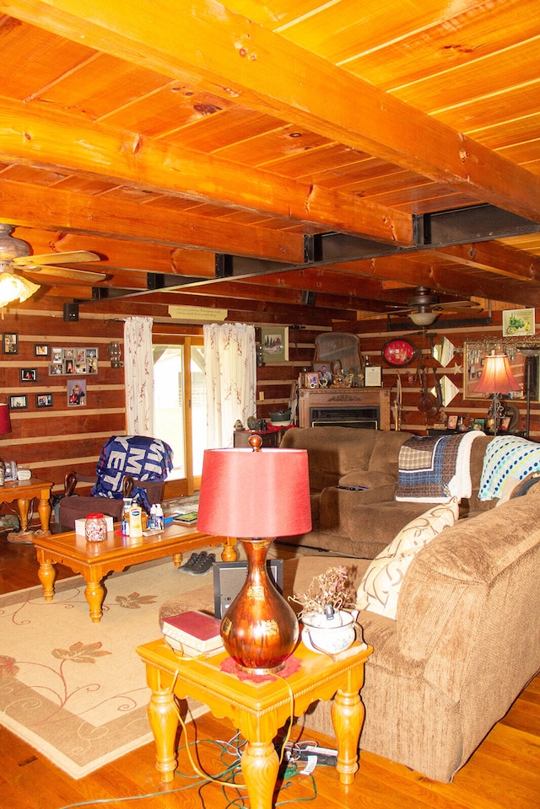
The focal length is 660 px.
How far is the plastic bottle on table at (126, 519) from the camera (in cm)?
475.4
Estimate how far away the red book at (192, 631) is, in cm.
249.6
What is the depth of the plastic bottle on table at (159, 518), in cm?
485.9
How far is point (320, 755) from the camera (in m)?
2.635
